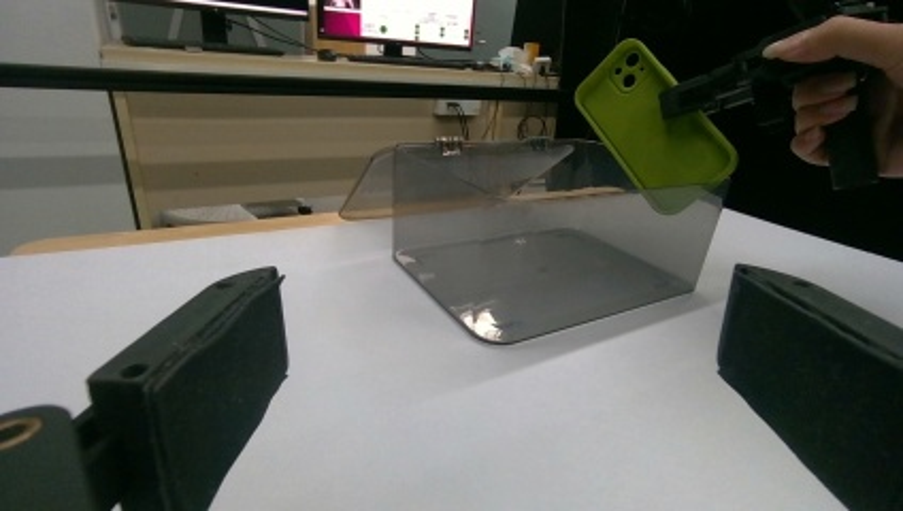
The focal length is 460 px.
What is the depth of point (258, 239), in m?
0.428
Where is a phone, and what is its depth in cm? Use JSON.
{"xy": [676, 154], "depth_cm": 38.4}
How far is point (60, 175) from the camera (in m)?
1.134
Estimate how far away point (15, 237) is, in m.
1.131
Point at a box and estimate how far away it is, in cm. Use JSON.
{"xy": [539, 248], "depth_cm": 27.8}
